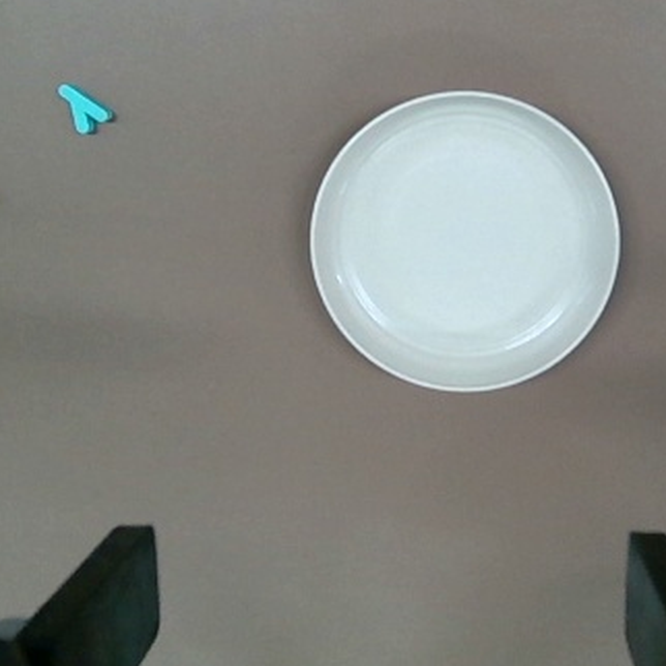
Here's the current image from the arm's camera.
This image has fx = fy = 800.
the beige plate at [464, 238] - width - 0.200m
